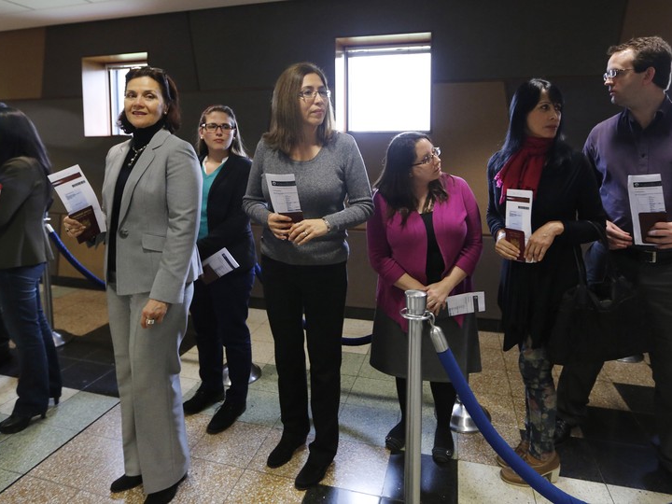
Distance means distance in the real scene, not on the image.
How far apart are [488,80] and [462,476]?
2.90 m

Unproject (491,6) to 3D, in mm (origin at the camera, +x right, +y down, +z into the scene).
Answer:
(1171, -1854, 3617)

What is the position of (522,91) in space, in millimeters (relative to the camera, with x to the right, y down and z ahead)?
(663, -570, 1709)

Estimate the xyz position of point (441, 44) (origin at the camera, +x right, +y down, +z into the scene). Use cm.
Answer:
(82, -163, 376)

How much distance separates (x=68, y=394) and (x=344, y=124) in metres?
2.89

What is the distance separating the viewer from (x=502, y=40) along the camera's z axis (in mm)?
3637

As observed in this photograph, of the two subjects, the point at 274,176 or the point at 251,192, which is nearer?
the point at 274,176

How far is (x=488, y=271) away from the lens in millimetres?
3922

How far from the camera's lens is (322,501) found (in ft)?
6.07

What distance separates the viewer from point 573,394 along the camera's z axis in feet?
7.94

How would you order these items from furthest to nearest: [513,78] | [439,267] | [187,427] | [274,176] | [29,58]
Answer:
[29,58]
[513,78]
[187,427]
[439,267]
[274,176]

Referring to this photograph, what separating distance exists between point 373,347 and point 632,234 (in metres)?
1.12

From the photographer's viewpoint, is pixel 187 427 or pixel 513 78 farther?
pixel 513 78

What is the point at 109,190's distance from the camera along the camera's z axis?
172 cm

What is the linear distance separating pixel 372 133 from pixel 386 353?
2445mm

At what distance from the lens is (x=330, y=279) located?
184 cm

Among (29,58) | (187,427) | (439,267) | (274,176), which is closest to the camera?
(274,176)

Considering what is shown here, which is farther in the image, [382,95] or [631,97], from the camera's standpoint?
[382,95]

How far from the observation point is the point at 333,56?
3961 mm

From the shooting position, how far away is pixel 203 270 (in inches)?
89.3

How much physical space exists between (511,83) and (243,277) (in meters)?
2.63

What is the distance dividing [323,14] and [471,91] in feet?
4.51

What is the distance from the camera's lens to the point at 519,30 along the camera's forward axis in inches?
141
